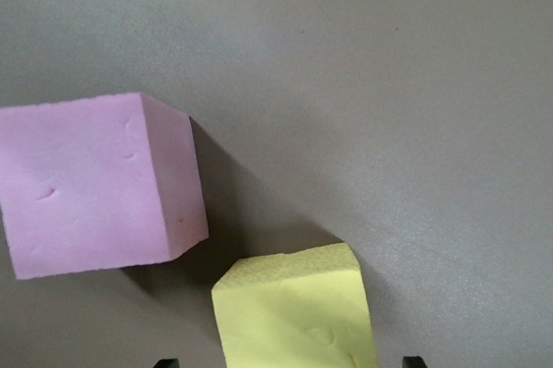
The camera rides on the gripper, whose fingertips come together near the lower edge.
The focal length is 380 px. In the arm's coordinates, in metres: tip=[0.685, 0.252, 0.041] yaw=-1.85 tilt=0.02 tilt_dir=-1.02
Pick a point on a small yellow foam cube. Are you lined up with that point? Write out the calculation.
Small yellow foam cube: pixel (297, 337)
Where the gripper would land: (291, 362)
Gap right in the picture: about 0.004 m
Gap up in the picture: about 0.017 m
Picture right, in the arm's axes = (cos(yaw), sin(yaw)) = (cos(-1.85), sin(-1.85)) = (-0.276, -0.961)
Picture up, in the arm's axes = (-sin(yaw), cos(yaw)) = (0.961, -0.276)
Move = gap right * picture right + gap up * picture up = 0.004 * (-0.276, -0.961) + 0.017 * (0.961, -0.276) = (0.015, -0.009) m
Target = tip + move = (0.685, 0.252) + (0.015, -0.009) = (0.700, 0.243) m
Length of the move = sqrt(0.015^2 + (-0.009)^2) = 0.017 m
Lined up (within 0.02 m)? 0.017 < 0.02, so yes
